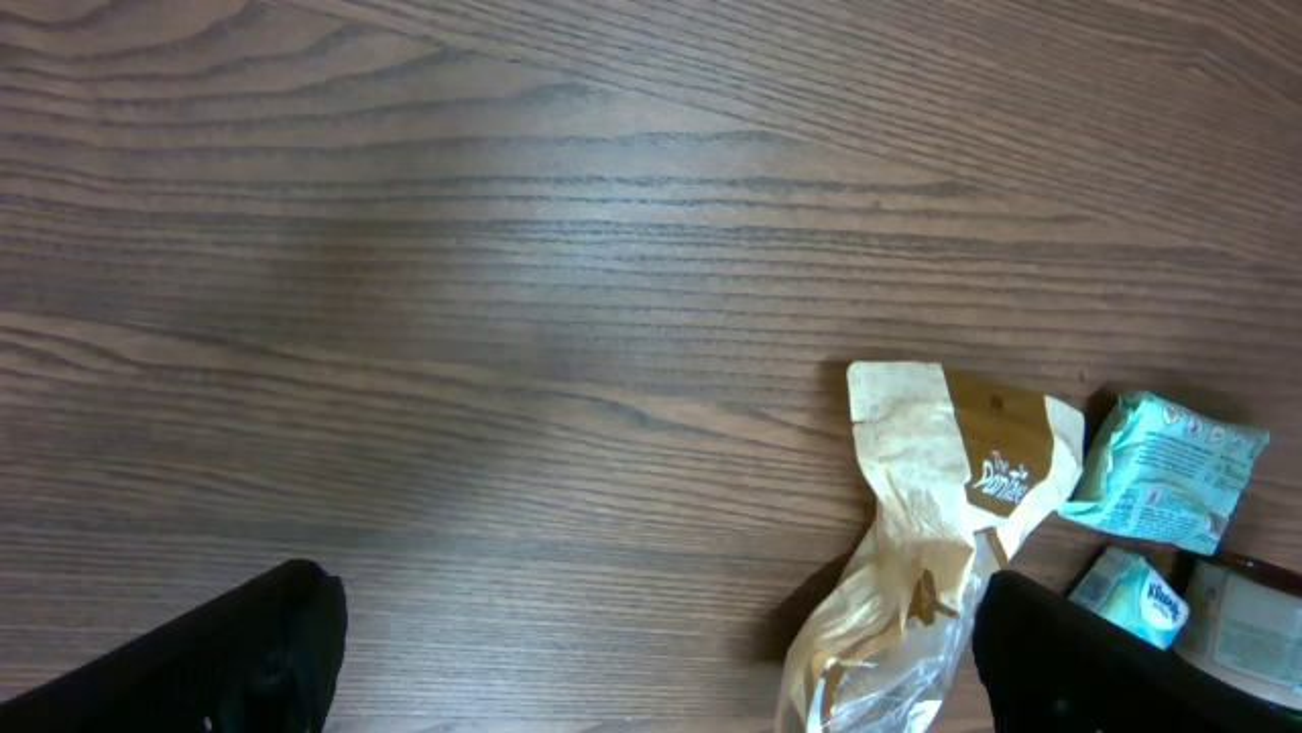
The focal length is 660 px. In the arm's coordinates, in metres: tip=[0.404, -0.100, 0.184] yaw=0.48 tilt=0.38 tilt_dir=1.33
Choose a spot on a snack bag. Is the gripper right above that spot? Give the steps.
Snack bag: pixel (969, 440)
Spot straight below the gripper: (533, 372)
Error right in the image: about 0.178 m
Error up in the image: about -0.028 m
Image right, in the arm's axes = (cos(yaw), sin(yaw)) = (cos(0.48), sin(0.48)) = (0.887, 0.462)
Image up, in the arm's axes = (-sin(yaw), cos(yaw)) = (-0.462, 0.887)
Move = error right * image right + error up * image up = 0.178 * (0.887, 0.462) + (-0.028) * (-0.462, 0.887) = (0.171, 0.057) m
Goal = tip + move = (0.404, -0.100) + (0.171, 0.057) = (0.575, -0.043) m
Distance to move = sqrt(0.171^2 + 0.057^2) = 0.180 m
Lined up (within 0.02 m)? 0.180 >= 0.02, so no
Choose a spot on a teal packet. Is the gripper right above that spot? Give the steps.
Teal packet: pixel (1168, 461)
Spot straight below the gripper: (533, 372)
Error right in the image: about 0.320 m
Error up in the image: about -0.055 m
Image right, in the arm's axes = (cos(yaw), sin(yaw)) = (cos(0.48), sin(0.48)) = (0.887, 0.462)
Image up, in the arm's axes = (-sin(yaw), cos(yaw)) = (-0.462, 0.887)
Move = error right * image right + error up * image up = 0.320 * (0.887, 0.462) + (-0.055) * (-0.462, 0.887) = (0.309, 0.099) m
Goal = tip + move = (0.404, -0.100) + (0.309, 0.099) = (0.713, -0.001) m
Distance to move = sqrt(0.309^2 + 0.099^2) = 0.324 m
Lined up (within 0.02 m)? 0.324 >= 0.02, so no
